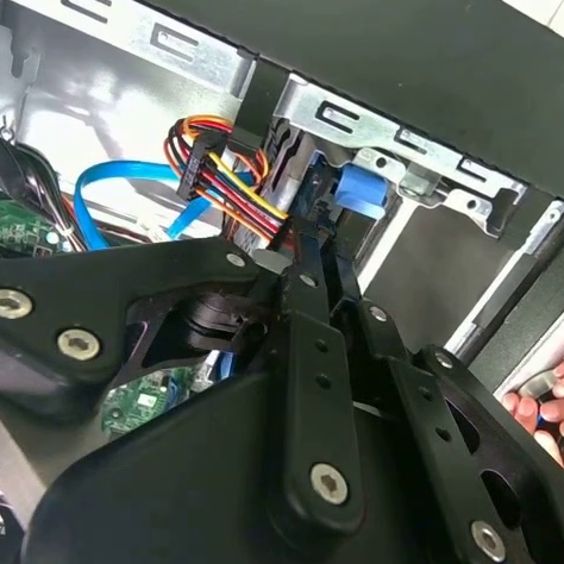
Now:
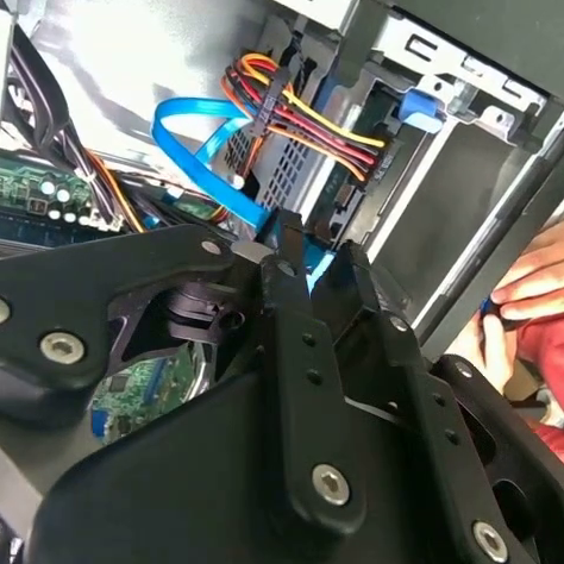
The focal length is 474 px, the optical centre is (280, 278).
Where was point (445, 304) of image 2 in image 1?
hidden
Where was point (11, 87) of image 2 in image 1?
out of view
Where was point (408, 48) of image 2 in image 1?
[321, 116]
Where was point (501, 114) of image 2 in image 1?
[473, 200]
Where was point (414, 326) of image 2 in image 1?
hidden
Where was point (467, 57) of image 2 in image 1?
[401, 130]
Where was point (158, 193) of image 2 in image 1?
hidden
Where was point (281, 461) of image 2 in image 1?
on the gripper
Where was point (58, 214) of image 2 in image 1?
hidden
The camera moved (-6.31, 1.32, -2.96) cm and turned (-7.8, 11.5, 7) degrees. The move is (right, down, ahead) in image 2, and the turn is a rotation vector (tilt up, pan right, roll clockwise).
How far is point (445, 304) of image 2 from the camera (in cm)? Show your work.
Match in image 1: hidden, so can't triangulate
Depth by eye ≈ 23.8 cm
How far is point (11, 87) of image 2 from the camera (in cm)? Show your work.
Match in image 1: out of view, so can't triangulate
Depth by eye ≈ 18.4 cm
